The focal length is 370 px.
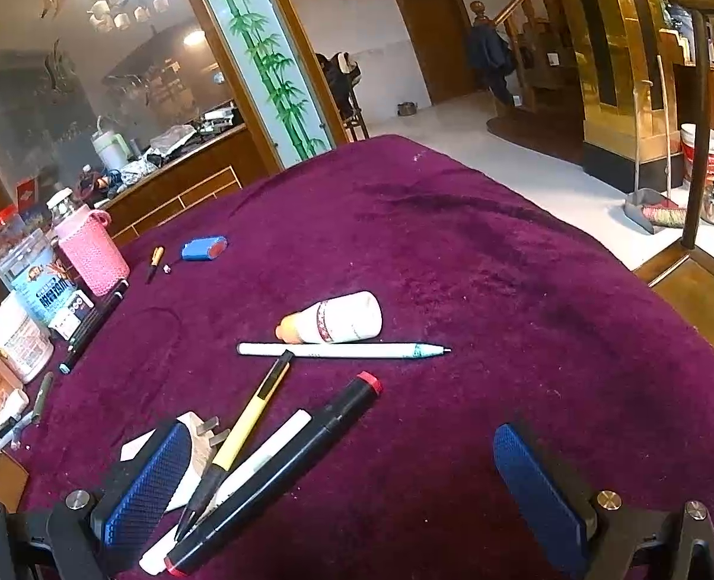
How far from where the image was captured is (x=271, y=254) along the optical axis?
14.84 inches

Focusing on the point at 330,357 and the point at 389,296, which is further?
the point at 389,296

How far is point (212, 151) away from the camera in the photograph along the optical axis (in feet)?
3.540

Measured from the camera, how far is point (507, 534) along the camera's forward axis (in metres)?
0.109

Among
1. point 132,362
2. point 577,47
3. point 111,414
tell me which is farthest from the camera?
point 577,47

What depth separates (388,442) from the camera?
163 millimetres

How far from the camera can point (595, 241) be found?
0.725 feet

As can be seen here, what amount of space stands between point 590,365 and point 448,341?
8.2 centimetres

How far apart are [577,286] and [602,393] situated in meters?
0.075

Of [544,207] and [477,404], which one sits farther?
[544,207]

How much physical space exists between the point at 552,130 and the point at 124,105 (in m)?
2.664

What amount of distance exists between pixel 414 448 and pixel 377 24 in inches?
188.78

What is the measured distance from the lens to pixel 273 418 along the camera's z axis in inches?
7.73

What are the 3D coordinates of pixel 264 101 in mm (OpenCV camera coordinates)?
(-329, -691, 1173)

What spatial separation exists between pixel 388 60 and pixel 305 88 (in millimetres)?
3438

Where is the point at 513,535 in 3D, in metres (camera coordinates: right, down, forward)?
(0.062, 0.093, 0.108)

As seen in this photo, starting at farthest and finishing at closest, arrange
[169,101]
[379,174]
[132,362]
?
1. [169,101]
2. [379,174]
3. [132,362]

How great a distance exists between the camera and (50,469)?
208mm

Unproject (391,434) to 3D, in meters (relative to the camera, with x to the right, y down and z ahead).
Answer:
(0.017, 0.069, 0.166)

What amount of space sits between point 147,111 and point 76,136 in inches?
13.18

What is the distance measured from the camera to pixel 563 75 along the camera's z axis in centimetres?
229.2

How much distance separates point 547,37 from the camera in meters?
2.333
